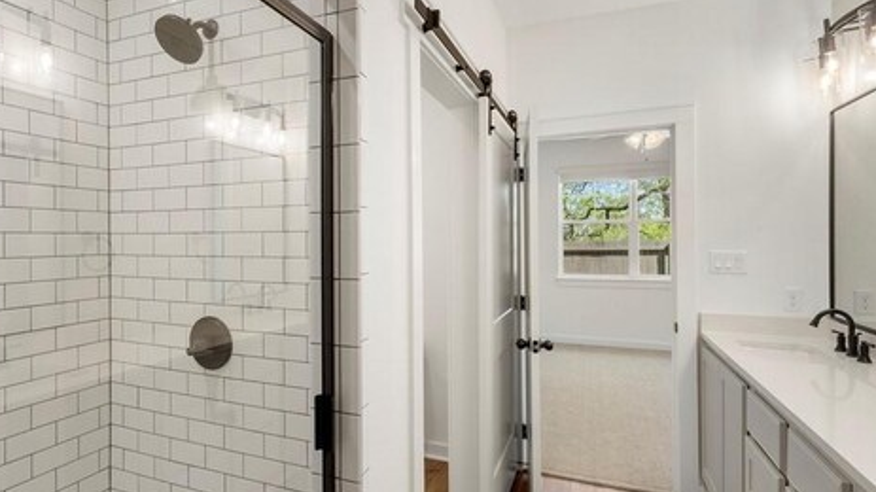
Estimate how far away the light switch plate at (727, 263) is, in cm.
267.6
